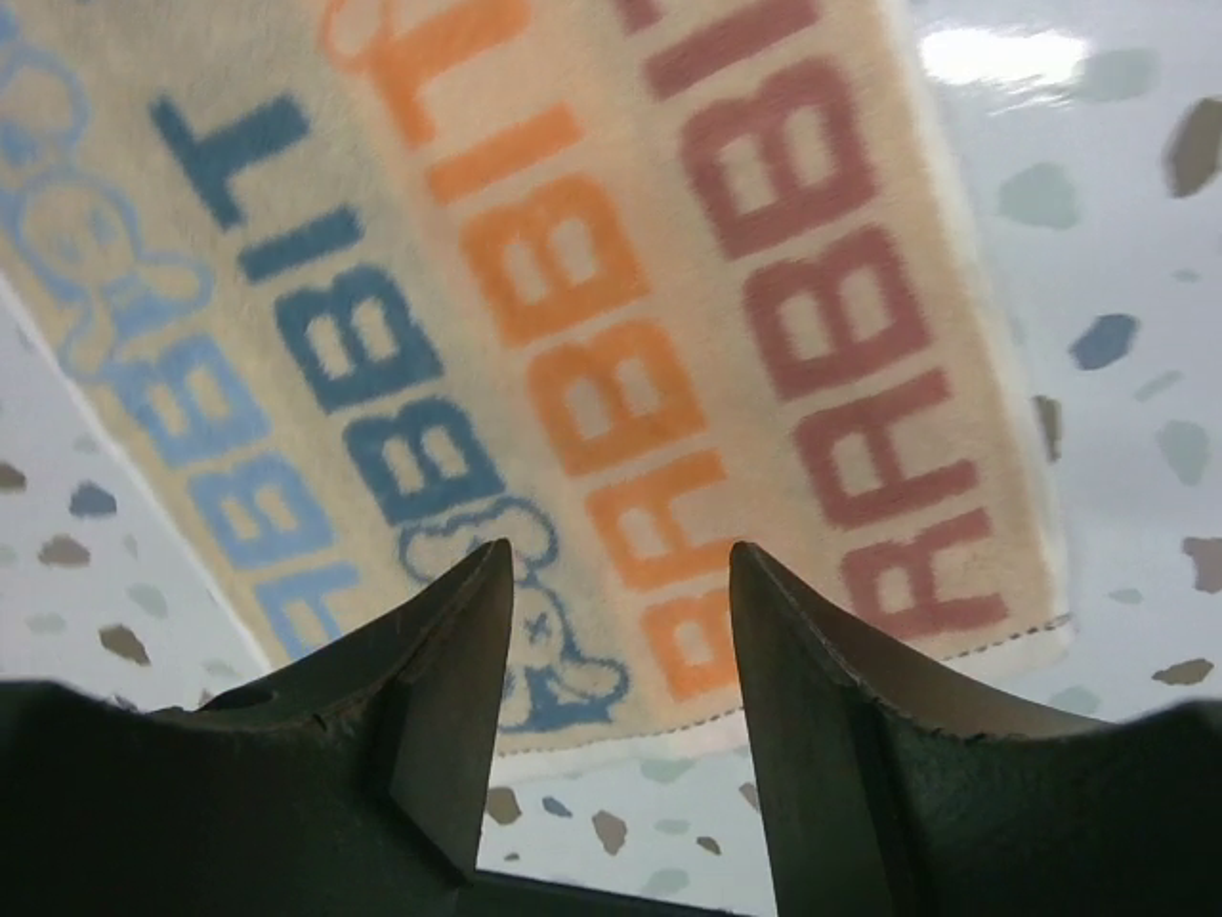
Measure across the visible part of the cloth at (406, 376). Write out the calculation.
Physical span ≈ 27.4 cm
Endpoints: (71, 376), (1018, 376)
Span in the image = 1018 − 71 = 947 px
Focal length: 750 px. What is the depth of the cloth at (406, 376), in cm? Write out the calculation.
Distance from the camera = focal length × physical span / span in the image = 750 × 27.4 / 947 = 21.7 cm
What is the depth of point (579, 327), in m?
0.20
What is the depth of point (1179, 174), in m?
0.17
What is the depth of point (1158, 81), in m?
0.16
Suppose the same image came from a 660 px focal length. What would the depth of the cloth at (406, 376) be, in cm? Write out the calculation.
Distance from the camera = focal length × physical span / span in the image = 660 × 27.4 / 947 = 19.1 cm
